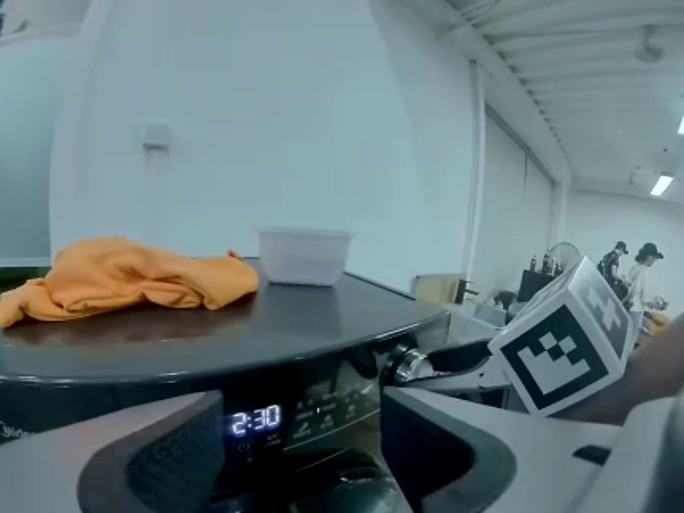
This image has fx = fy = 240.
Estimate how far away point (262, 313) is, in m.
0.267
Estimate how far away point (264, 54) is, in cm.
75.7
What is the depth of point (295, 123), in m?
0.885
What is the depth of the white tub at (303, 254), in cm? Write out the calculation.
True size ≈ 14.3 cm
Edge pixels: (259, 254), (346, 259)
Apparent size = sqrt((346 - 259)^2 + (259 - 254)^2) = 87 px
Depth = focal length * true size / apparent size = 240 * 14.3 / 87 = 39.4 cm
